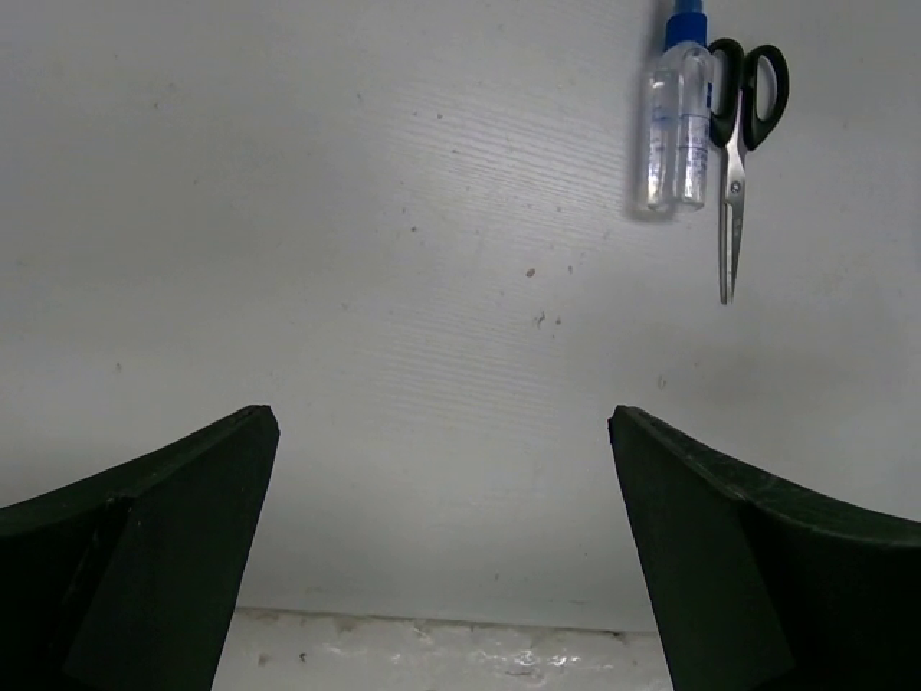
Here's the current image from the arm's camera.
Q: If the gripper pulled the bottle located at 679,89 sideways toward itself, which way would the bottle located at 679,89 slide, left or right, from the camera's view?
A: left
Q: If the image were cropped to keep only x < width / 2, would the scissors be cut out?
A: yes
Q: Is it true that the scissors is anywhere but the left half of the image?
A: yes
